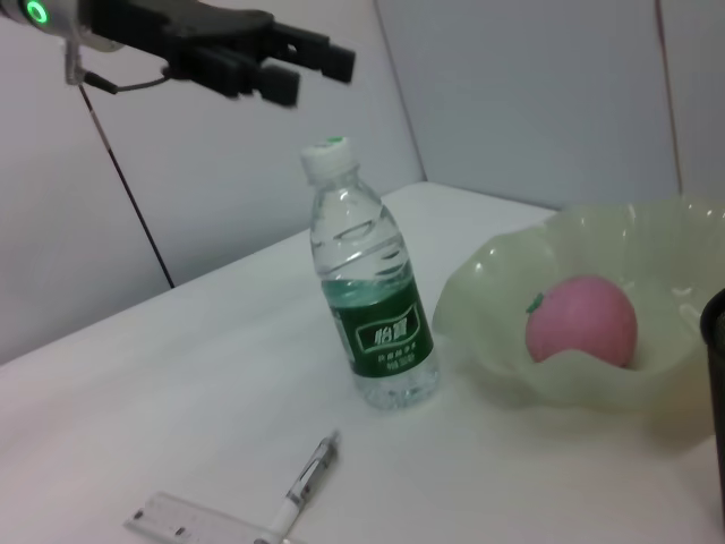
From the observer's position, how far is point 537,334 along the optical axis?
41.3 cm

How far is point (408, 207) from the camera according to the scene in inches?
32.77

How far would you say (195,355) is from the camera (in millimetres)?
628

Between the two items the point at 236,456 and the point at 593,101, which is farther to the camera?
the point at 593,101

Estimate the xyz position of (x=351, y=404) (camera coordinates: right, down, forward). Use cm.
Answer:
(-1.3, 9.1, 47.8)

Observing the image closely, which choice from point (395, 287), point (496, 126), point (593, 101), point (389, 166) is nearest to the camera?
point (395, 287)

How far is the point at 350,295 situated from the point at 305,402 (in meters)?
0.116

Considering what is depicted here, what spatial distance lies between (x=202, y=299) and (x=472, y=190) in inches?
13.30

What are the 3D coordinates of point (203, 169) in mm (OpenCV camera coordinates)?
(-196, -123, 810)

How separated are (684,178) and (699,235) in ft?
0.273

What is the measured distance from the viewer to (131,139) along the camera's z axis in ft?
2.545

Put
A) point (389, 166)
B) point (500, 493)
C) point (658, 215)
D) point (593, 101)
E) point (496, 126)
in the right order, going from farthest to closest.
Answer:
point (389, 166) > point (496, 126) > point (593, 101) > point (658, 215) > point (500, 493)

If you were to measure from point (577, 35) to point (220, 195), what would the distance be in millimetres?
447

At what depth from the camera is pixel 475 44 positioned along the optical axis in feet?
2.258

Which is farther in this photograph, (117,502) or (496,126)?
(496,126)

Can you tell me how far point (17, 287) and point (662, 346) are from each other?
0.653m

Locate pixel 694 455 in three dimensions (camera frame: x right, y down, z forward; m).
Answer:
(0.163, 0.091, 0.347)

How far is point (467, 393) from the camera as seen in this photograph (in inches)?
17.69

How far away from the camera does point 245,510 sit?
0.409 metres

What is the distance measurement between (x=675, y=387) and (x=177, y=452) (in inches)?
12.95

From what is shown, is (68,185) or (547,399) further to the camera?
(68,185)

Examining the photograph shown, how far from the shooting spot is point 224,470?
0.451 meters

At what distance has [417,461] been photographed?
0.402 m
